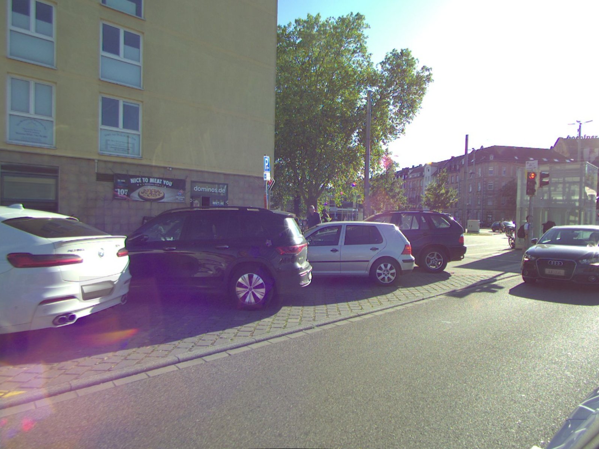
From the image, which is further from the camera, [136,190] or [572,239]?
[136,190]

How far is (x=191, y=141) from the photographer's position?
643 inches

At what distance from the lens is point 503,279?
30.4ft

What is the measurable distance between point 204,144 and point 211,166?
3.23ft

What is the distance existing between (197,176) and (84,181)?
457cm

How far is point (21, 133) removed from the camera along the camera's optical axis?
1240 cm

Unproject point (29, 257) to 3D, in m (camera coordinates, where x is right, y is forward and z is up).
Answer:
(-2.83, 3.83, -0.34)

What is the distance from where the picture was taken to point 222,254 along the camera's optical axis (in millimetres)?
6110

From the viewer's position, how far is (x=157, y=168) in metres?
15.5

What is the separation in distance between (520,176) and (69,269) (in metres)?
20.9

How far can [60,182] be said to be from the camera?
13.2 m

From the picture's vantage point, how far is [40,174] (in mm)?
12797

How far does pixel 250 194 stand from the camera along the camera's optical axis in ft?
61.2

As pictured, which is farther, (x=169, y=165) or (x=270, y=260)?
(x=169, y=165)

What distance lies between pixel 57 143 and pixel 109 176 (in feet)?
6.60

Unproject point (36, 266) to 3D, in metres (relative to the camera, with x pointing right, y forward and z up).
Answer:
(-2.71, 3.77, -0.41)

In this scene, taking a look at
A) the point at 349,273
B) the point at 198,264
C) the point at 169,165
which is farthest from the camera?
the point at 169,165

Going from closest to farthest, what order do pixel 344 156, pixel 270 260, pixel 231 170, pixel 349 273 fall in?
pixel 270 260, pixel 349 273, pixel 231 170, pixel 344 156

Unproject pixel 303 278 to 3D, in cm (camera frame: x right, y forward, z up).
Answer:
(10, 884, -125)

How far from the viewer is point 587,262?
26.5 ft

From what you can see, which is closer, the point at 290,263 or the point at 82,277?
the point at 82,277

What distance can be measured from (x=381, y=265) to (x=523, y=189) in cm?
1459

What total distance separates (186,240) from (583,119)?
186 feet
